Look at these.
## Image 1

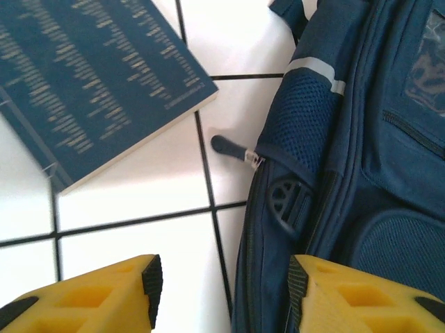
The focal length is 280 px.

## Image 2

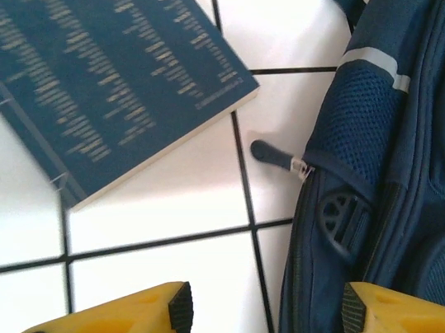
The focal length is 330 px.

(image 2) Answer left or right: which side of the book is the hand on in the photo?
Right.
